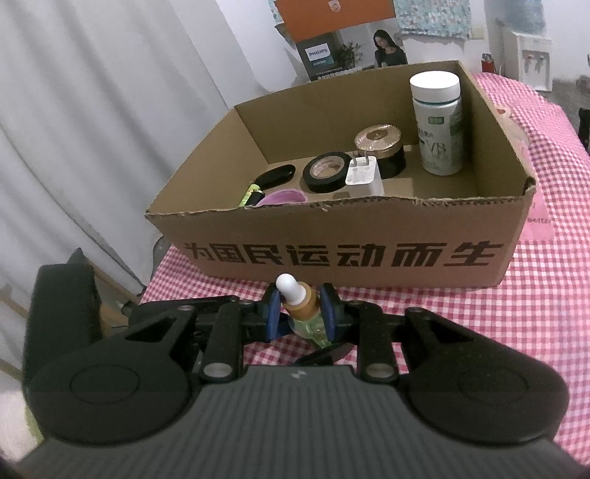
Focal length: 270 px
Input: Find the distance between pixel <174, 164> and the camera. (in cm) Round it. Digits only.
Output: 129
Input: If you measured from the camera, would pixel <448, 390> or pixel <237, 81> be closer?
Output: pixel <448, 390>
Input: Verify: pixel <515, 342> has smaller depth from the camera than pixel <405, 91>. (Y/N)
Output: Y
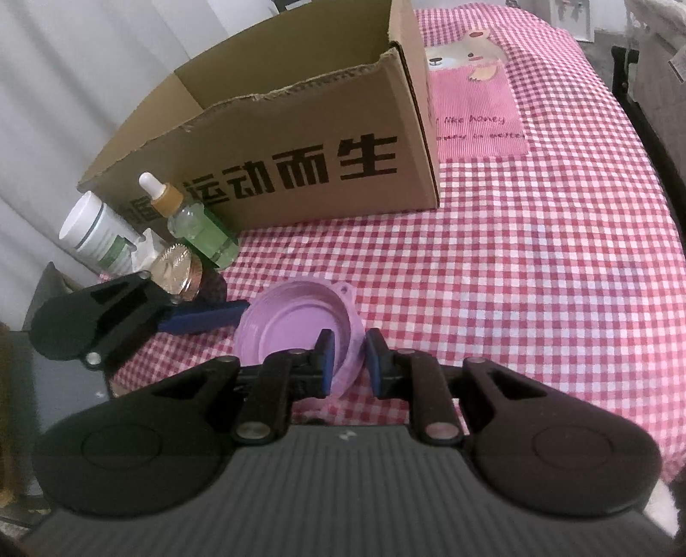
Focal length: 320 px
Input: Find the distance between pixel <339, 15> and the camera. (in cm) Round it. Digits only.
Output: 26
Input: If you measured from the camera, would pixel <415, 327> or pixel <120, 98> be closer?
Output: pixel <415, 327>
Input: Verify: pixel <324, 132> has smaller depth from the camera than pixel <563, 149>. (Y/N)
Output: Y
